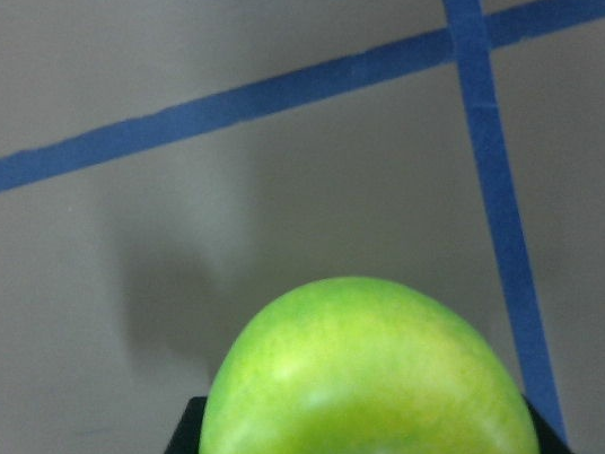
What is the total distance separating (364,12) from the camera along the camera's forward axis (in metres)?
0.155

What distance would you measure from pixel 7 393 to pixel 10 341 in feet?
0.058

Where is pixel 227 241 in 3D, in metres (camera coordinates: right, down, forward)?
(-0.023, 0.004, 0.165)

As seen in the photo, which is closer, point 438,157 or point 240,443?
point 240,443

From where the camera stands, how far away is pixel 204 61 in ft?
0.513

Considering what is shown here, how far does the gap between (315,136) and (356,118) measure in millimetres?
14

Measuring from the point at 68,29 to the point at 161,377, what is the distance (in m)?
0.110

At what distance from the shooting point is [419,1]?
154mm

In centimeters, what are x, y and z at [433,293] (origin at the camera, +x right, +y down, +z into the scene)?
(4.2, 2.1, 16.8)

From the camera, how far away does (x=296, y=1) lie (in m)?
0.154

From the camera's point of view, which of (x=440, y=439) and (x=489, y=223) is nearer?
(x=440, y=439)

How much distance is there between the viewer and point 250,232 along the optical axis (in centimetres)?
16.4

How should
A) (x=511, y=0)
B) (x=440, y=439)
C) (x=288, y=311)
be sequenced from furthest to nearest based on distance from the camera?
(x=511, y=0) → (x=288, y=311) → (x=440, y=439)

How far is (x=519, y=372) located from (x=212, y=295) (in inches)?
4.10

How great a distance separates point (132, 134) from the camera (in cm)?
15.9

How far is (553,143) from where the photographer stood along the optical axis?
16.1 cm

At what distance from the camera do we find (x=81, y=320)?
0.167 meters

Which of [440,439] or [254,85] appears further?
[254,85]

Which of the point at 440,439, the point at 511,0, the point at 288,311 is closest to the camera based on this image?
the point at 440,439

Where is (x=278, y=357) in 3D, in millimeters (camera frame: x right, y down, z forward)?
(-5, 29, 116)

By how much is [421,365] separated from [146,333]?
95mm

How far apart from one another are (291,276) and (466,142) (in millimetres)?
69

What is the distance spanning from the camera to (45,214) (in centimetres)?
16.2
